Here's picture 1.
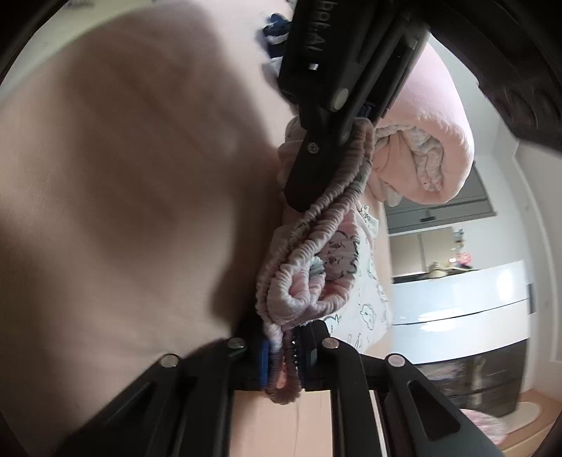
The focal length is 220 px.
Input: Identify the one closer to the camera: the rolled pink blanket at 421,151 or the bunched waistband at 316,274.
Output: bunched waistband
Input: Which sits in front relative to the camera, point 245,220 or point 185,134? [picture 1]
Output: point 185,134
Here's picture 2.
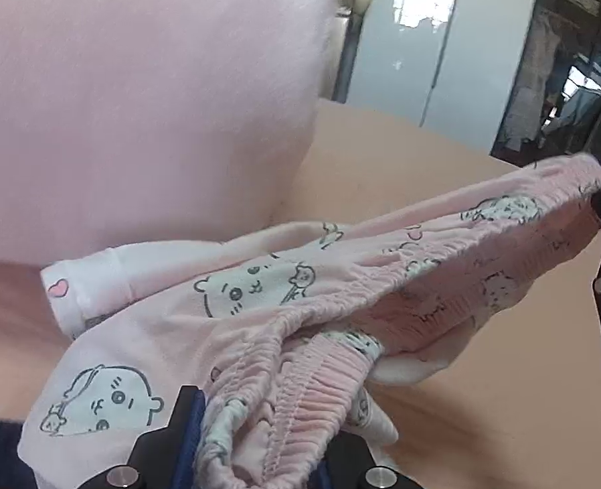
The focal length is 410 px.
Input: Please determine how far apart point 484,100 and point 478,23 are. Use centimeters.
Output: 38.7
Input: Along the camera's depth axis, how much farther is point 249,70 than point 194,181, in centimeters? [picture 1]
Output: 4.9
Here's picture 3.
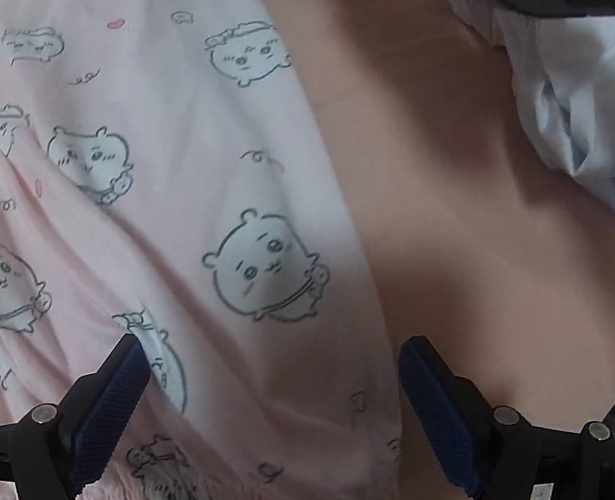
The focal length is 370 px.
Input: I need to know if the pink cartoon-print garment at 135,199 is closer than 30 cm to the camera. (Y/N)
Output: Y
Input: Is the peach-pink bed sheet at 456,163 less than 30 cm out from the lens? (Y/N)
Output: Y
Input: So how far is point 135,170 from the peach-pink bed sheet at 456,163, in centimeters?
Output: 12.9
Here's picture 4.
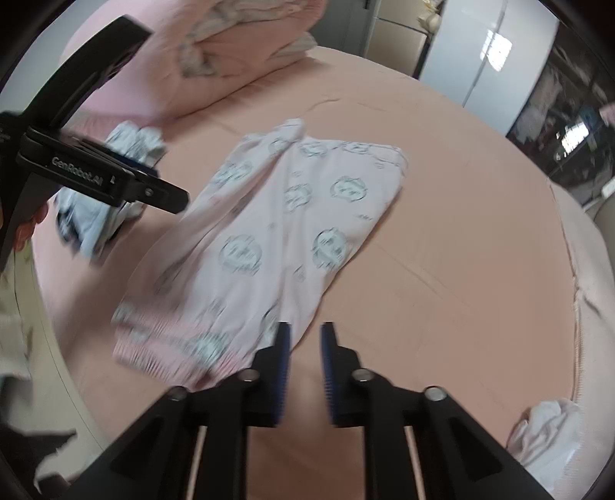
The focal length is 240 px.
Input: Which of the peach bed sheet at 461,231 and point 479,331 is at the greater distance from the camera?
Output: peach bed sheet at 461,231
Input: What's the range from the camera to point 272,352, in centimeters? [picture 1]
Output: 8.3
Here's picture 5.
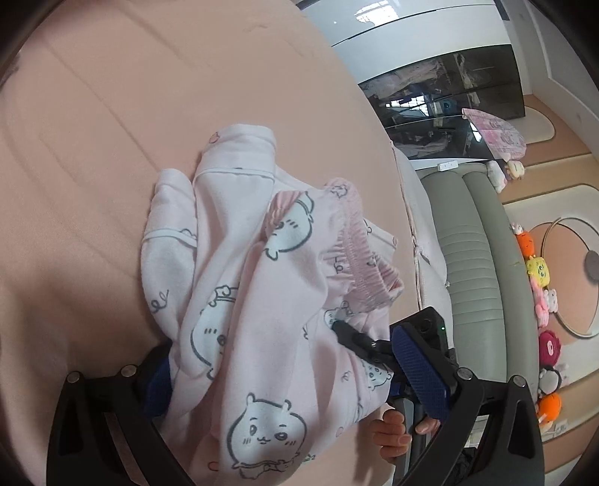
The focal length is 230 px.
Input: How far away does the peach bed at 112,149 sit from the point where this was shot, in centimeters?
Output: 8.9
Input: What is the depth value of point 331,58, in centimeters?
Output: 56.1
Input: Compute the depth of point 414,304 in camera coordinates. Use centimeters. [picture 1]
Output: 138.3
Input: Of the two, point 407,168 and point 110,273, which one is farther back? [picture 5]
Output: point 407,168
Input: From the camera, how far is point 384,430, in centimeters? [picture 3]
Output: 11.8
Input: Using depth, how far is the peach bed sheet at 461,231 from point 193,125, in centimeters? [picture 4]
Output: 47.8
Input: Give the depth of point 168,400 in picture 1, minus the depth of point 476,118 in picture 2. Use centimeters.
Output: -180.8
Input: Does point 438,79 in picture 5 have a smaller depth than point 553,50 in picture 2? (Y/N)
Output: Y
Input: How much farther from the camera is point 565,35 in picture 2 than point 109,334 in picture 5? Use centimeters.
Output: 148.0
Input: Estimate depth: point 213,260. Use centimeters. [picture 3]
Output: 11.9
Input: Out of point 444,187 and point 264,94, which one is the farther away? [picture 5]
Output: point 444,187
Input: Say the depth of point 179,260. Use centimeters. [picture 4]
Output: 20.2
